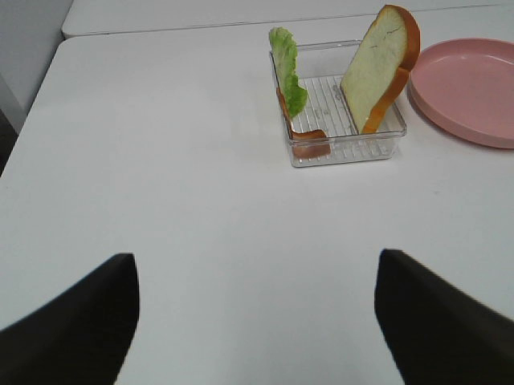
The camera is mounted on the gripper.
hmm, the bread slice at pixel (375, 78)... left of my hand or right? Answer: right
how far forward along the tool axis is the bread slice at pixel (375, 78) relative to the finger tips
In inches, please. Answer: about 14.8 in
